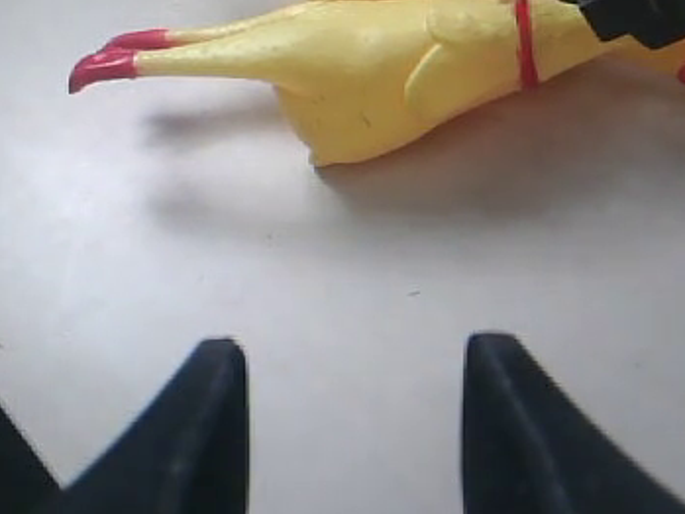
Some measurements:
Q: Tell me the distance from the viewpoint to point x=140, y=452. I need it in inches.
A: The z-distance from the camera to point x=140, y=452 is 3.6 inches.
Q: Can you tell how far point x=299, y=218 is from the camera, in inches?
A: The camera is separated from point x=299, y=218 by 18.4 inches.
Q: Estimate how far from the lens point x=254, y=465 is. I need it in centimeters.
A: Measured from the camera, point x=254, y=465 is 40.8 centimeters away.
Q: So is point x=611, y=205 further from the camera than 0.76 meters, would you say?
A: no
